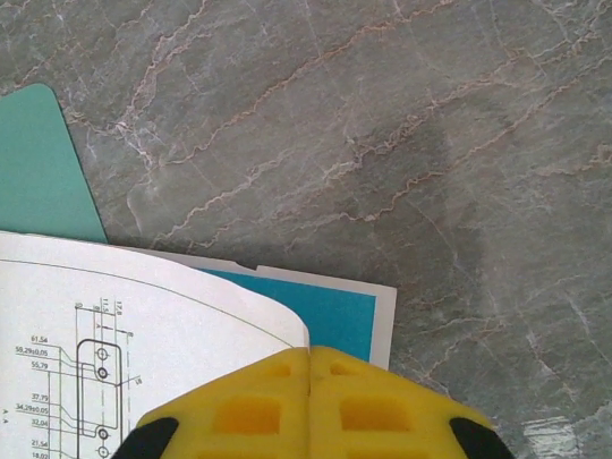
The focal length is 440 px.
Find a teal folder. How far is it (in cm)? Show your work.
Location: (15, 178)
Edges: (26, 87), (26, 231)
Span in pixels = 231 − 87 = 144 px
Physical span ≈ 5.0 cm
Distance from the camera = focal length × physical span ÷ span in pixels = 440 × 5.0 ÷ 144 = 15.3 cm
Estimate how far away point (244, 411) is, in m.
0.071
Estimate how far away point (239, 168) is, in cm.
13.9
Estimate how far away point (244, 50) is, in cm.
13.6
